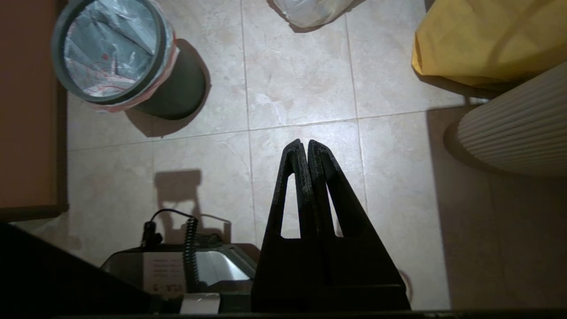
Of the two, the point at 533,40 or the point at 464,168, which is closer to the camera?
the point at 533,40

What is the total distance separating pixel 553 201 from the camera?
658 mm

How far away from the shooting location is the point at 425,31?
667mm

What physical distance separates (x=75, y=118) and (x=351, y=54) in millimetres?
899

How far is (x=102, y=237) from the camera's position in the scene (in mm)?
868

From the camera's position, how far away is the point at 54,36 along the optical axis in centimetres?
62.1

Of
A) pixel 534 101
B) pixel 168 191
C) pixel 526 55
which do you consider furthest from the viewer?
pixel 168 191

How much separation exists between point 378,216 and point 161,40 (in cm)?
65.2

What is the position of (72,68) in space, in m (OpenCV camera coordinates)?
(-0.474, -0.211, 0.640)

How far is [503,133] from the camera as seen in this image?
0.474 m

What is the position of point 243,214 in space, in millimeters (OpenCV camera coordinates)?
(-108, 147, 795)

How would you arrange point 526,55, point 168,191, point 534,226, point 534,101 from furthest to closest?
point 168,191, point 534,226, point 526,55, point 534,101

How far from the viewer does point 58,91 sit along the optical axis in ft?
2.986

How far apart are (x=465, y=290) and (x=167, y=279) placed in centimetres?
67.7

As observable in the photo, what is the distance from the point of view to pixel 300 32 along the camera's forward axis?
812mm

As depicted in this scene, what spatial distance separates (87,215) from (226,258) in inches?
23.42

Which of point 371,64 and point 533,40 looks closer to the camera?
point 533,40

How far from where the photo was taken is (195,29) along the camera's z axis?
88.0 centimetres

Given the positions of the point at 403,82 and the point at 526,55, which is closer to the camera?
the point at 526,55

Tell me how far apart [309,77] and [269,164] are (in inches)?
10.50

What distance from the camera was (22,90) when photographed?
80.6 cm

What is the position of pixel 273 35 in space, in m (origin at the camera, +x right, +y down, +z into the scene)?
(-0.024, -0.368, 0.826)

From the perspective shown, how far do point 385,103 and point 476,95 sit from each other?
22.3 cm
